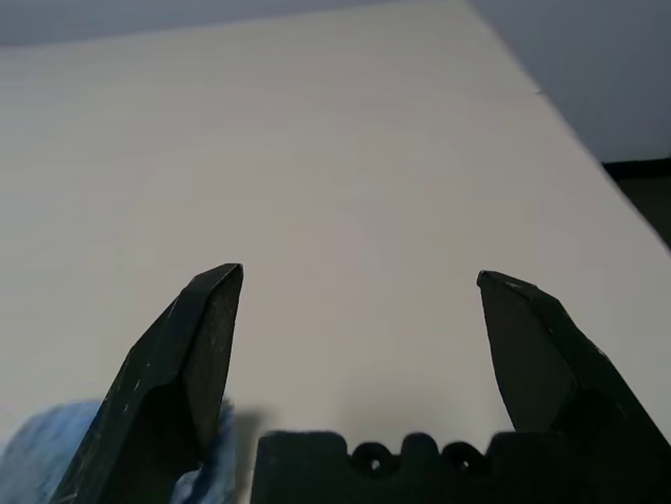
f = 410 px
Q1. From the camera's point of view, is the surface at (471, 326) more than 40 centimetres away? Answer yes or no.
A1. No.

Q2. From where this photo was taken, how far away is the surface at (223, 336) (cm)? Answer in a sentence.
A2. The camera is 10.0 centimetres from the surface at (223, 336).

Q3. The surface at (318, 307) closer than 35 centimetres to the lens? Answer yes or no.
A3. Yes.

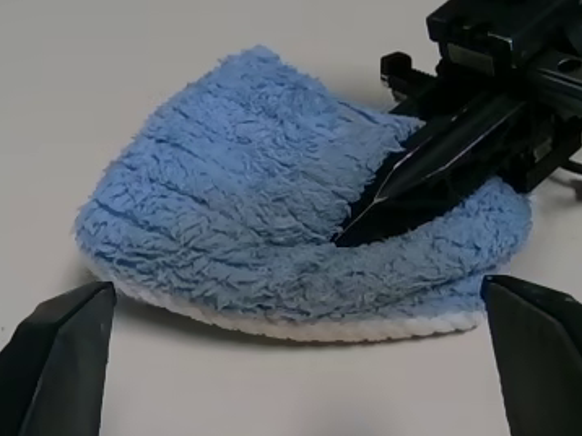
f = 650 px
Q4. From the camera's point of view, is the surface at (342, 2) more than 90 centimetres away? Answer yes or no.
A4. No.

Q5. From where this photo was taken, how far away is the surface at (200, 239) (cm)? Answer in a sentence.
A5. The camera is 20.0 centimetres from the surface at (200, 239).

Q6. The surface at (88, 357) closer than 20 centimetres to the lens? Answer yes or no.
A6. Yes.

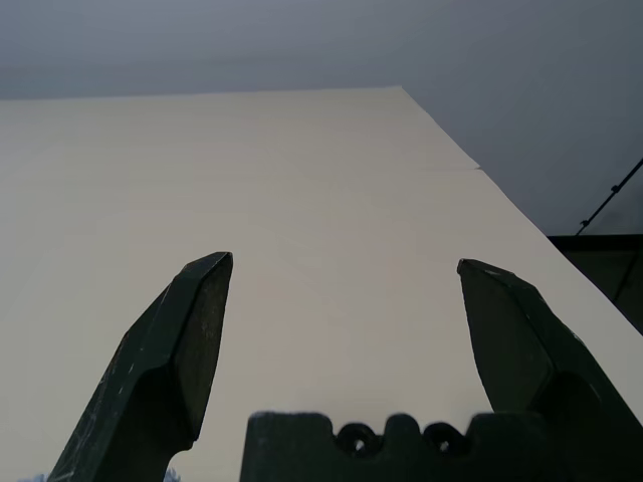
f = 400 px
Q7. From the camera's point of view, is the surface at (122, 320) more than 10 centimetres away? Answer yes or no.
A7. Yes.

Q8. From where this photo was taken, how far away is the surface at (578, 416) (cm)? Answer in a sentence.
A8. The camera is 7.4 centimetres from the surface at (578, 416).

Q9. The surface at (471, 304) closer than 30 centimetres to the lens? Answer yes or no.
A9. Yes.

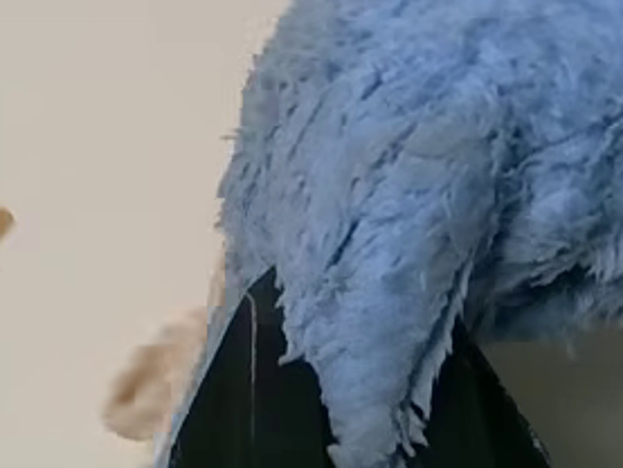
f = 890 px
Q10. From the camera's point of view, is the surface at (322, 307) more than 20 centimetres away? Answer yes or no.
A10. No.

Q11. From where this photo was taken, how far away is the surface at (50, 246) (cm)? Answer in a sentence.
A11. The camera is 22.0 centimetres from the surface at (50, 246).

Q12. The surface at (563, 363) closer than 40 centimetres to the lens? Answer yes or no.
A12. Yes.

